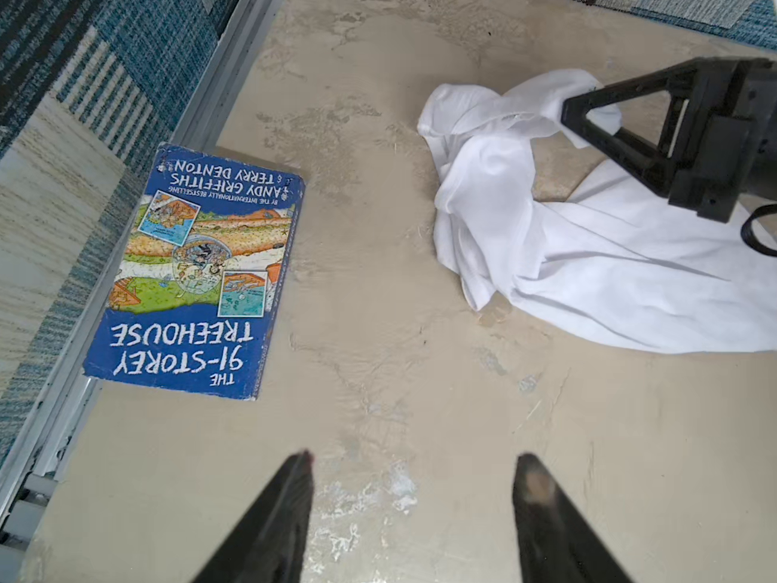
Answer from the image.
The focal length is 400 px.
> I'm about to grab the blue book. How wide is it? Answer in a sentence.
I'd estimate 13.3 cm.
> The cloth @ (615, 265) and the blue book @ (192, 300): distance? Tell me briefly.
Approximately 38.8 cm.
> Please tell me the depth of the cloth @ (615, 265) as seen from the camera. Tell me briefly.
Around 38.8 cm.
